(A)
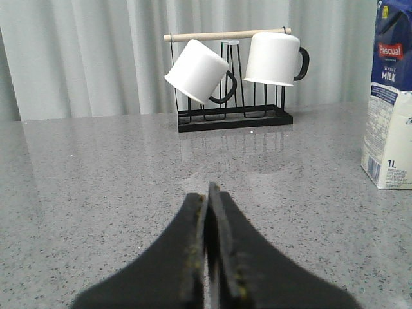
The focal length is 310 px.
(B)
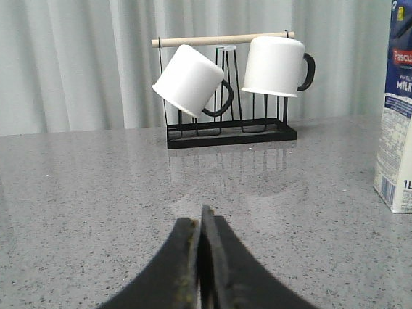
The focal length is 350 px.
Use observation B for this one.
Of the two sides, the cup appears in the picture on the right.
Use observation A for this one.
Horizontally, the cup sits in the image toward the right.
